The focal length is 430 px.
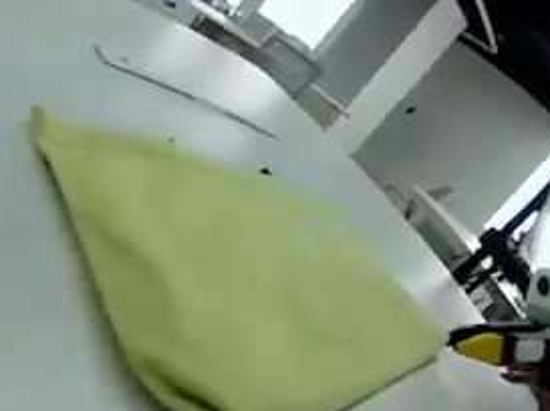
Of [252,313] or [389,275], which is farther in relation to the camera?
[389,275]

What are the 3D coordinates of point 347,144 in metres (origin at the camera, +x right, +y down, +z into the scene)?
(0.828, -0.708, 4.761)

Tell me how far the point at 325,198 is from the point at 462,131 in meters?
5.013

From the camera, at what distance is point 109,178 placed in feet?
0.732

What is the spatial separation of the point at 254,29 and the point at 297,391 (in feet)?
12.572

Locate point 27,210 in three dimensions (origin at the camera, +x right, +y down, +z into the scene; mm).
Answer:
(-110, -1, 167)

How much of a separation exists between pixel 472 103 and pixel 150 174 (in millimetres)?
5460

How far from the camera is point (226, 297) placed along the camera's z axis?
21.5 centimetres

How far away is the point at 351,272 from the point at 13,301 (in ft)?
0.987

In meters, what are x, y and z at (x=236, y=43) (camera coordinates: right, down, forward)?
(-0.254, -1.251, 3.087)

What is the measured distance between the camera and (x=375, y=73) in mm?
4260

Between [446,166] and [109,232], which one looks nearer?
[109,232]

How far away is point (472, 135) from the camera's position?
4.830 metres

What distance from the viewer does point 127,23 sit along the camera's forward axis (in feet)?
2.106

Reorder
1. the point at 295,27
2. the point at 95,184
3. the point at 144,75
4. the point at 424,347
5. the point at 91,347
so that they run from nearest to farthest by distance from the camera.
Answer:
1. the point at 91,347
2. the point at 95,184
3. the point at 424,347
4. the point at 144,75
5. the point at 295,27

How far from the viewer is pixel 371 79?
4273mm

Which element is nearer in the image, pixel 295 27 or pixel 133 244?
pixel 133 244

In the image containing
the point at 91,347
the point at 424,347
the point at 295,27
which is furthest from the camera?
the point at 295,27

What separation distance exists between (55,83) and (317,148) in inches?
22.95

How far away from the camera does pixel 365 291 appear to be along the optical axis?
1.216ft

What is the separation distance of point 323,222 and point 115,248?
29.0cm

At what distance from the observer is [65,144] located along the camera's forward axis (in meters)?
0.223

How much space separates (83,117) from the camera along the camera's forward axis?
27.4 cm
